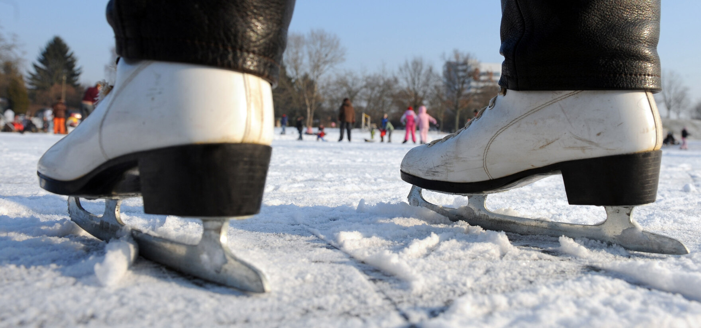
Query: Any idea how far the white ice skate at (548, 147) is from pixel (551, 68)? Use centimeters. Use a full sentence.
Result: Pixel (551, 68) lies at a distance from the white ice skate at (548, 147) of about 7.9 cm.
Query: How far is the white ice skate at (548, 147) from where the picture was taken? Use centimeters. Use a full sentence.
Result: The white ice skate at (548, 147) has a depth from the camera of 50.2 cm.
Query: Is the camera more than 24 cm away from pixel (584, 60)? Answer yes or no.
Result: Yes
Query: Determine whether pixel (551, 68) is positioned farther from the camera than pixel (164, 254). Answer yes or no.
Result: Yes
